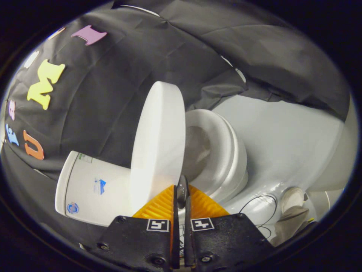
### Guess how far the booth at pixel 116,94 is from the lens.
Its depth is about 69.4 centimeters.

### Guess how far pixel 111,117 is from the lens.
Its depth is about 78.2 centimeters.

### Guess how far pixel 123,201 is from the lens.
Its depth is about 37.0 centimeters.

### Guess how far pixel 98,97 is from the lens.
Its depth is about 63.7 centimeters.

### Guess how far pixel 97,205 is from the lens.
Its depth is about 30.0 centimeters.

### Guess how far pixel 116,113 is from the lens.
Its depth is about 78.0 centimeters.

